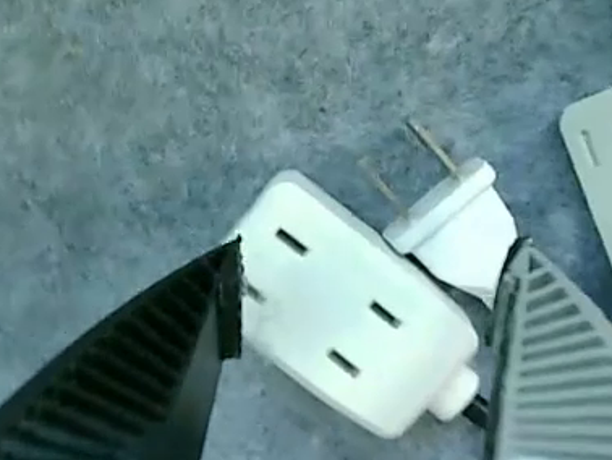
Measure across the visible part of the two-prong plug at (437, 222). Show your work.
Real span ≈ 2.3 cm
Edge pixels: (418, 258), (474, 158)
Span in the image = √((474 − 418)² + (258 − 158)²) = 115 px
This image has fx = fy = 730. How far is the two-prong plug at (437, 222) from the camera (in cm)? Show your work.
Depth = focal length × real span ÷ span in the image = 730 × 2.3 ÷ 115 = 14.6 cm
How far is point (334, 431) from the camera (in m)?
0.155
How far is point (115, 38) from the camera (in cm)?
15.2
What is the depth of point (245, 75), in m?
0.151
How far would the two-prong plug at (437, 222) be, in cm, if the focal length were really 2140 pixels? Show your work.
Depth = focal length × real span ÷ span in the image = 2140 × 2.3 ÷ 115 = 42.8 cm
